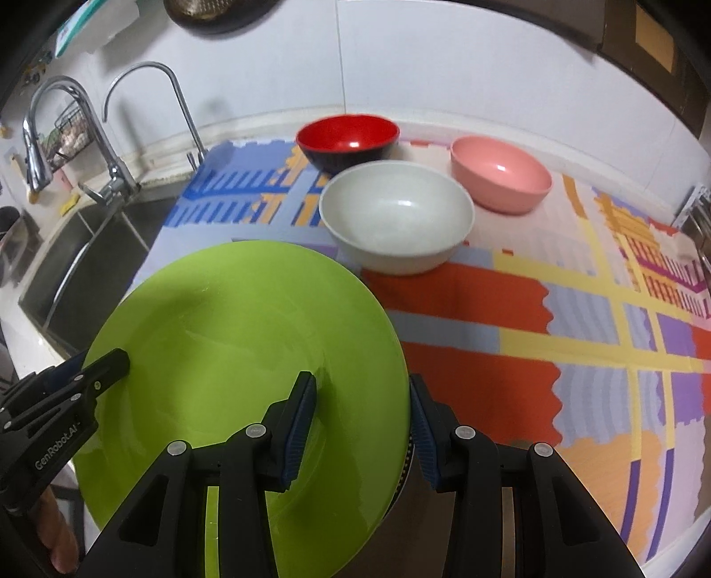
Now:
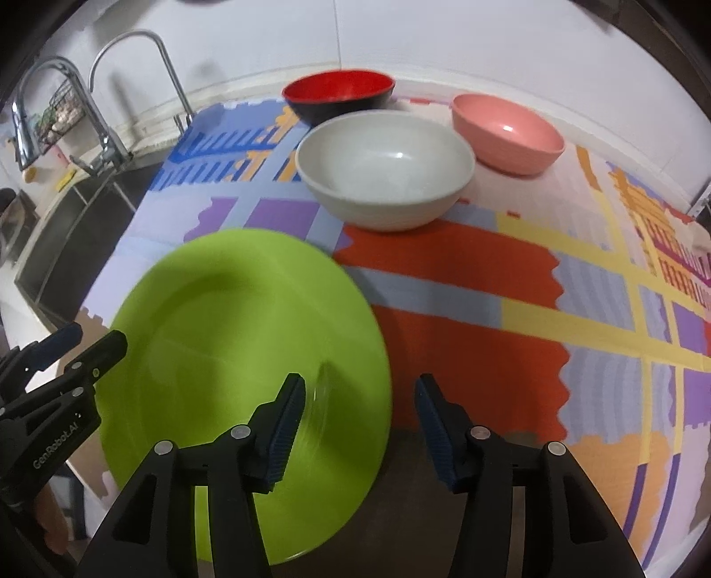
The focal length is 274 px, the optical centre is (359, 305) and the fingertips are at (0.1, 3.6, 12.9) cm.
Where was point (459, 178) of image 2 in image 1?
[462, 230]
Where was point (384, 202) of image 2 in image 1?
[398, 252]
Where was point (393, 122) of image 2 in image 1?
[400, 173]
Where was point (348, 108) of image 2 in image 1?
[358, 158]
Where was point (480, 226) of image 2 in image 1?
[478, 265]
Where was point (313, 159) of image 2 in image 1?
[332, 210]
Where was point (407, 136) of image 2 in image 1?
[414, 187]
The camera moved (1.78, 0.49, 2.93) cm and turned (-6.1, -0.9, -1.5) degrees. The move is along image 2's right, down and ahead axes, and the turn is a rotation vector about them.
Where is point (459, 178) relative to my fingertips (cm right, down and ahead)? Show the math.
In image 1: (462, 230)
Lens distortion: too large to triangulate
Depth by eye ~ 17.2 cm
Right of the camera ~ 7.2 cm
Down from the camera ~ -9.1 cm
From the fingertips = (right, down, depth) - fingertips = (7.2, -9.1, 17.2) - (0.1, 3.6, 12.9) = (7.1, -12.7, 4.3) cm
Between the fingers? no
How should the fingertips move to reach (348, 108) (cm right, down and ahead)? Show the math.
In image 1: (358, 158)
Lens distortion: too large to triangulate
Depth by eye ~ 20.6 cm
Right of the camera ~ -1.1 cm
Down from the camera ~ -18.3 cm
From the fingertips = (right, down, depth) - fingertips = (-1.1, -18.3, 20.6) - (0.1, 3.6, 12.9) = (-1.2, -21.9, 7.7) cm
Between the fingers? no
